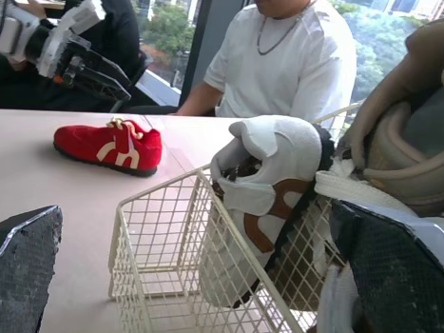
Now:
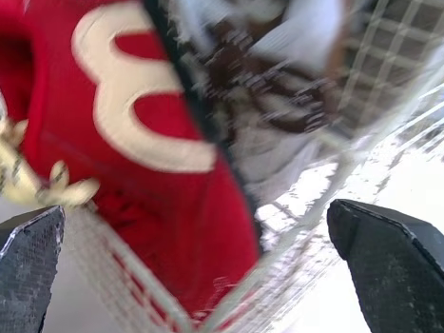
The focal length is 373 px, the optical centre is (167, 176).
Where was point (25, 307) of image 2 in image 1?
on the gripper
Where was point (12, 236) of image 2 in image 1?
on the gripper
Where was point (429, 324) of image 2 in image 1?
on the gripper
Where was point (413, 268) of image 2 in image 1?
on the gripper
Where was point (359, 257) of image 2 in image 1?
on the gripper
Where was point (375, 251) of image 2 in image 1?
on the gripper
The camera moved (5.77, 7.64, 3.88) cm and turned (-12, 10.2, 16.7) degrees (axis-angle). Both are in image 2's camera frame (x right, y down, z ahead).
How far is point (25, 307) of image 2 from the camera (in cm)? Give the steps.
In image 1: it moves with the camera, so can't triangulate
Depth by eye: about 7.6 cm
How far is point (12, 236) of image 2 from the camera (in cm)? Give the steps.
In image 1: it moves with the camera, so can't triangulate
Depth by eye: about 7.4 cm
